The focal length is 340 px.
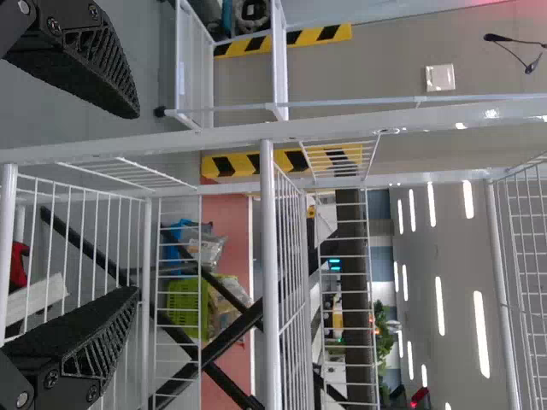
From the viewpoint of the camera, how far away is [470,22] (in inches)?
59.30

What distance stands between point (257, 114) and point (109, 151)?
1.41 meters

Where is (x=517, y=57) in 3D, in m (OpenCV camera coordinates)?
(1.054, -0.621, 1.432)

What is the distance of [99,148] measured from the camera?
291 mm

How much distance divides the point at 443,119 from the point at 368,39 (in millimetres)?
1579

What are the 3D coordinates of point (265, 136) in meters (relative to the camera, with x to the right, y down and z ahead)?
(-0.006, -0.054, 0.276)

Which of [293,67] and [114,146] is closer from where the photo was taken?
[114,146]

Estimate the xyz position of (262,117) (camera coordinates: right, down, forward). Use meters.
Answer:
(-0.049, -0.411, 1.638)

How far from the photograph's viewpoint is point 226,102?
1717 mm

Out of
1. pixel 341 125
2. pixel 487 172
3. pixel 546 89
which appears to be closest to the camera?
pixel 341 125

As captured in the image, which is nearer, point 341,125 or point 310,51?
point 341,125

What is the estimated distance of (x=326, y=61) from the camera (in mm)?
1631

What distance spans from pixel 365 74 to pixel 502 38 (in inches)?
23.45

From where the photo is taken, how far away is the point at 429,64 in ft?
4.97

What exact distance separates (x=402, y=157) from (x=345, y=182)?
1.07 metres

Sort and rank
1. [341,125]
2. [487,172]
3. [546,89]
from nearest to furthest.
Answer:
[341,125]
[487,172]
[546,89]

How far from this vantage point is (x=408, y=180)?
50.6 cm

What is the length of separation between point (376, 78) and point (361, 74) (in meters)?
0.07

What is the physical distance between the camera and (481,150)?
141.5 cm

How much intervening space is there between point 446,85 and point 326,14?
2.286 feet

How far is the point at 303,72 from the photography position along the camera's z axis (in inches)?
64.90

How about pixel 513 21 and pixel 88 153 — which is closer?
pixel 88 153

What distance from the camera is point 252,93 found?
1.69 metres
